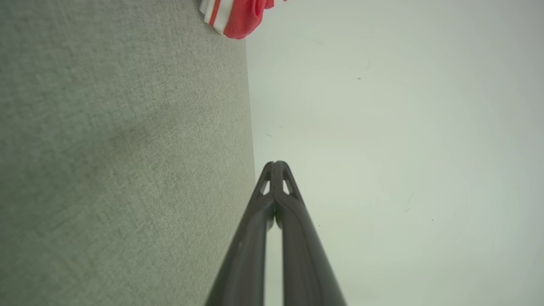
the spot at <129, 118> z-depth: 11.7 cm.
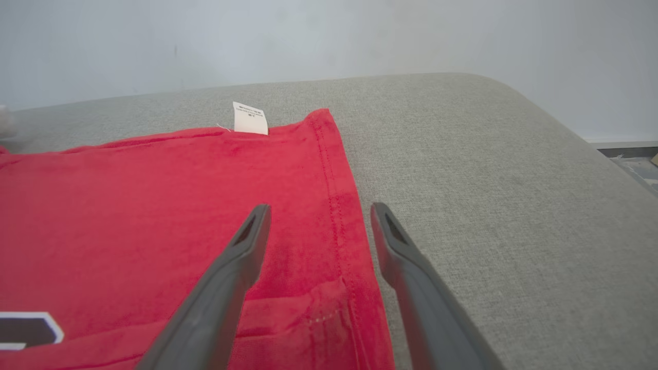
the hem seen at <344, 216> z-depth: 14.1 cm.
